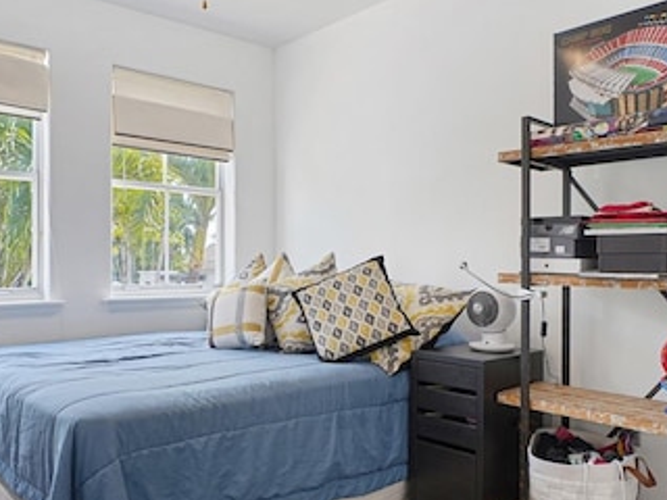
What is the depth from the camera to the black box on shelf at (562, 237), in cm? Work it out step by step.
Edge pixels: (529, 238), (595, 238)
Physical size parallel to the image plane ≈ 25.1 cm
Size in pixels = 595 - 529 = 66 px
Focal length ≈ 620 px
Distance from the camera = focal length · physical size / size in pixels = 620 · 25.1 / 66 = 235.8 cm
